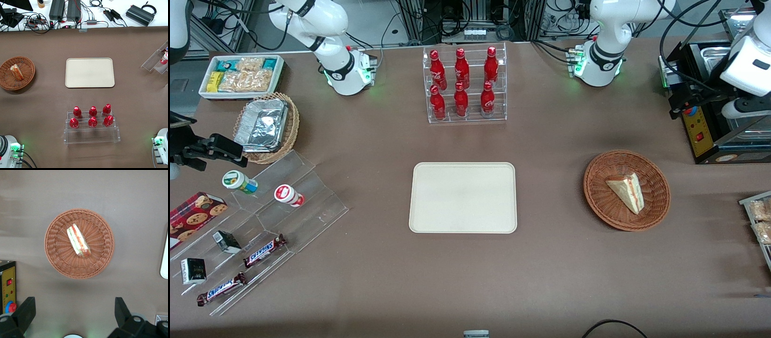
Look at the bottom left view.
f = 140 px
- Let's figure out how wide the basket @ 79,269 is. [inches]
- about 11 inches
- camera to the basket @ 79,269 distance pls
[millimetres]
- about 614 millimetres
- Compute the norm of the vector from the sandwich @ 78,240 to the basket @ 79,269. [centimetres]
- about 16 centimetres
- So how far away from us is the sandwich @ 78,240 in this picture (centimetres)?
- about 51 centimetres
